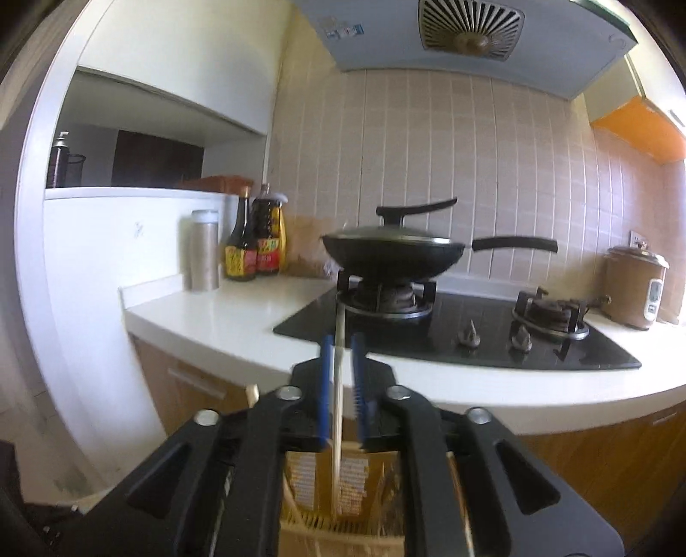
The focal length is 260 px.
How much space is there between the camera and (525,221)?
0.68 m

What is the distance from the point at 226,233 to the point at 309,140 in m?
0.43

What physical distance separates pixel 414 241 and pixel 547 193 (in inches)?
24.97

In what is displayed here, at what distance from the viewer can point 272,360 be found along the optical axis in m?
0.33

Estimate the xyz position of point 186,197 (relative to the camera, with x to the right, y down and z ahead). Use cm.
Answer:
(-39.2, -20.6, 56.5)

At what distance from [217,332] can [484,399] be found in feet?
1.29

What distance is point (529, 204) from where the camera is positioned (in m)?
0.66

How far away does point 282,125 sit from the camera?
843 millimetres

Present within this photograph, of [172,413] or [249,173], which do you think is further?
[249,173]

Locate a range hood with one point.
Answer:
[471,30]

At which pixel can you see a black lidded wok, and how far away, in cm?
[392, 253], 43.4 cm

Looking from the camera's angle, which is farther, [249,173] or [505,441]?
[249,173]

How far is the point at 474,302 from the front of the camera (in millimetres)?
629

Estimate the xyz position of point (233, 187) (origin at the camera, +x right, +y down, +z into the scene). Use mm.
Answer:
(-344, -290, 757)

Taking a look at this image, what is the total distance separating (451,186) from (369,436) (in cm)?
81.8

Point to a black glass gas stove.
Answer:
(493,338)

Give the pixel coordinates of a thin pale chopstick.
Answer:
(338, 385)

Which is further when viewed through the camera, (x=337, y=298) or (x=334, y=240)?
(x=337, y=298)

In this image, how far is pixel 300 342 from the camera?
37.9 cm

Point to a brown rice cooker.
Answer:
(636, 287)

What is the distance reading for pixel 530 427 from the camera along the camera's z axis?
226 mm

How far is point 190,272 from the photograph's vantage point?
60.2 centimetres
